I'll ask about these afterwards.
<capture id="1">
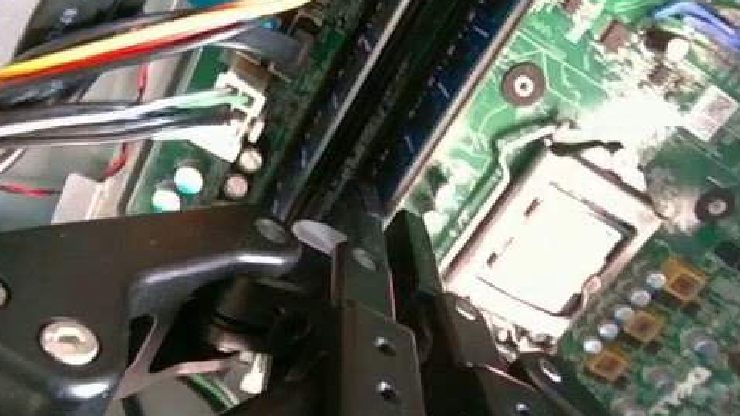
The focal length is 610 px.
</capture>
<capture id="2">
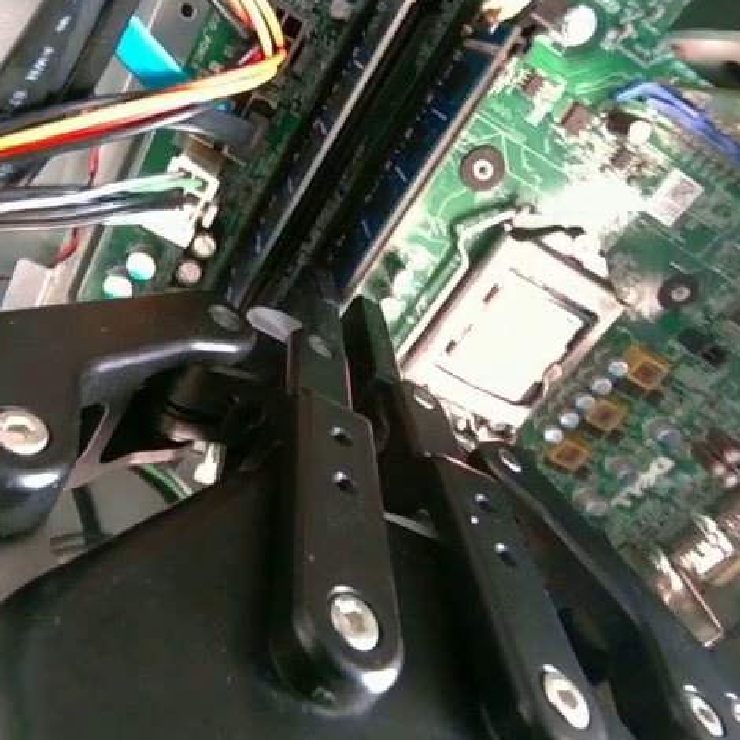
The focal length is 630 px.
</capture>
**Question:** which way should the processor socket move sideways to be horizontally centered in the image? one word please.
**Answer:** left

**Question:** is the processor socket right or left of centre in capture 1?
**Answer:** right

